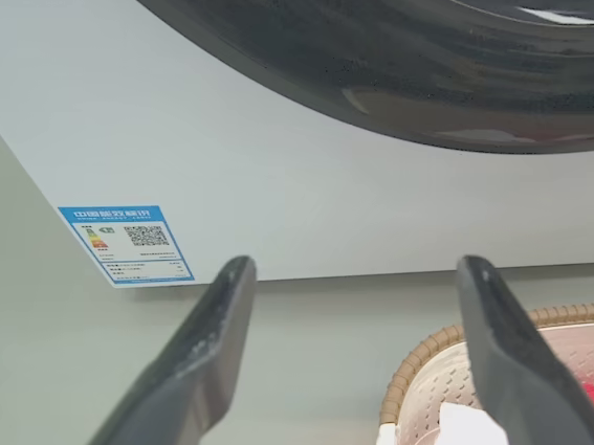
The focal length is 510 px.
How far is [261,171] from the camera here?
28.7 cm

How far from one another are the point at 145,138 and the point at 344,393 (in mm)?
272

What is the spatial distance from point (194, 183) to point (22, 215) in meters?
0.338

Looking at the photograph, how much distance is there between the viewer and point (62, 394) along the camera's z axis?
1.441 feet

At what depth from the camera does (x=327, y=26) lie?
194mm

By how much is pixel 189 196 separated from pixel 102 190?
0.161ft

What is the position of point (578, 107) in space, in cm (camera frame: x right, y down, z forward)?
(12.3, -5.1, 21.5)

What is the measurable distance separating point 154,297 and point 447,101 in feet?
1.188

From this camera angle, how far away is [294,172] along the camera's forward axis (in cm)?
28.8

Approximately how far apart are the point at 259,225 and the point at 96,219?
0.100m

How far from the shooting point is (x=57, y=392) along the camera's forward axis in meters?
0.440

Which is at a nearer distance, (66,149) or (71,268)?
(66,149)

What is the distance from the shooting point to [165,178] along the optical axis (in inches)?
11.70

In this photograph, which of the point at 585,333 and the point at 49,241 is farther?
the point at 49,241

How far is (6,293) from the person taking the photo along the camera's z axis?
49.9 centimetres

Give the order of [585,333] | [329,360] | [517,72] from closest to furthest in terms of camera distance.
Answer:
[517,72]
[585,333]
[329,360]

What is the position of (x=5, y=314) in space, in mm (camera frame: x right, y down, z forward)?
(-264, 85, 486)

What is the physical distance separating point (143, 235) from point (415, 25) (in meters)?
0.222

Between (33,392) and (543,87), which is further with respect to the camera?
(33,392)

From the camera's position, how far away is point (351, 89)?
21.0 cm

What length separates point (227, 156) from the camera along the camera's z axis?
280 mm

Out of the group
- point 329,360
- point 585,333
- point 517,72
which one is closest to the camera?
point 517,72

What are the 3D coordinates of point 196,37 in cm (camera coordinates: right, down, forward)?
(-3.7, -6.9, 20.0)
